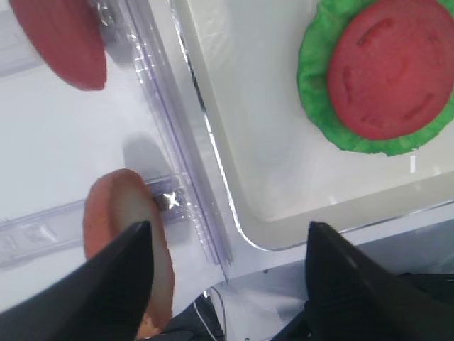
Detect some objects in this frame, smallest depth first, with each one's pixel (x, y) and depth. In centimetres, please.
1. red plastic toy food: [66, 34]; 15.2 cm
2. red plastic toy food: [120, 199]; 19.1 cm
3. green toy lettuce: [332, 18]; 20.2 cm
4. red toy tomato slice: [391, 72]; 20.4 cm
5. white tray: [57, 138]; 23.5 cm
6. white tray: [283, 175]; 26.0 cm

